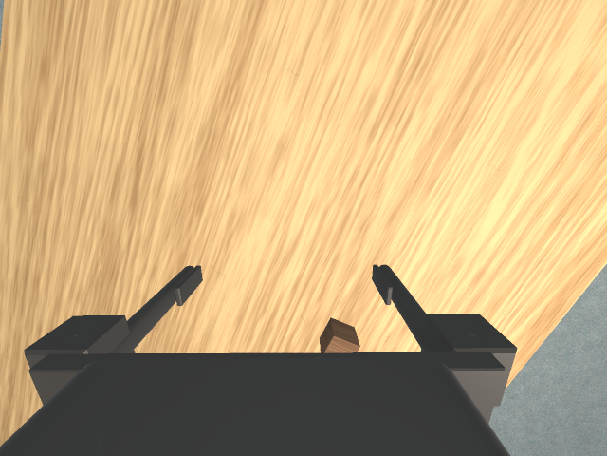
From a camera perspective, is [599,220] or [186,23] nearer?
[186,23]

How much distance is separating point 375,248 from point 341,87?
7.24 inches

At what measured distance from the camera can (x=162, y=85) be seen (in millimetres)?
249

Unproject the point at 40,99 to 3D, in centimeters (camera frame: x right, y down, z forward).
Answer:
(-28.2, -13.8, 25.4)

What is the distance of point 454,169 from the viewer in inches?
10.54

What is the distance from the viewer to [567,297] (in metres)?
0.307

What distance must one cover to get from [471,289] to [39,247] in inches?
21.70

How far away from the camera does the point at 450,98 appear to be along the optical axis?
24.9 cm

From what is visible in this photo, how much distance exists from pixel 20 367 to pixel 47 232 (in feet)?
0.740

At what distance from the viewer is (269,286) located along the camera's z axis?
0.307 meters

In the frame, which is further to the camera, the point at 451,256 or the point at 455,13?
the point at 451,256

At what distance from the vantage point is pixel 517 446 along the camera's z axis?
1.278 meters

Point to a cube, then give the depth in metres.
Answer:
[339, 337], 0.285 metres

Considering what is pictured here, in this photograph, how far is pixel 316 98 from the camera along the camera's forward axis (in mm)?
251

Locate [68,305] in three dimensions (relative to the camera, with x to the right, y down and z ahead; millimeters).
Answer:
(-315, 104, 318)

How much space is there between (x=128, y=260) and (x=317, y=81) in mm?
311

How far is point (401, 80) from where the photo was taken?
24.6 cm

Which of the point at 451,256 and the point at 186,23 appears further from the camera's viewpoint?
the point at 451,256
